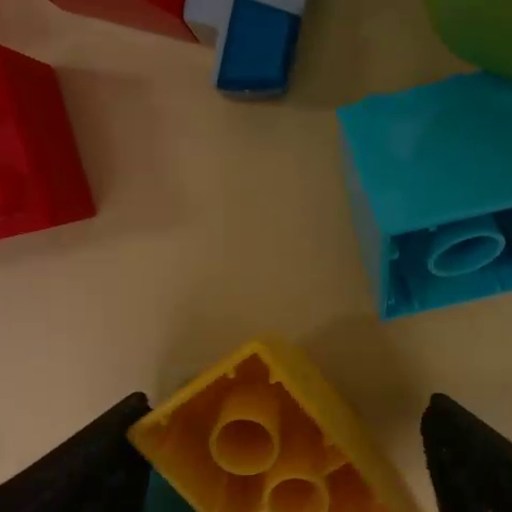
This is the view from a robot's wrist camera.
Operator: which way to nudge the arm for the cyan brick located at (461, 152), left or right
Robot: Right.
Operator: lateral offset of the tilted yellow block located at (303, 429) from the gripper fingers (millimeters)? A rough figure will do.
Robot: Right by 3 mm.
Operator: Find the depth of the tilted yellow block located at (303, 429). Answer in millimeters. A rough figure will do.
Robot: 87 mm.
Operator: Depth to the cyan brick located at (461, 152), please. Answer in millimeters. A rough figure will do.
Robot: 66 mm.
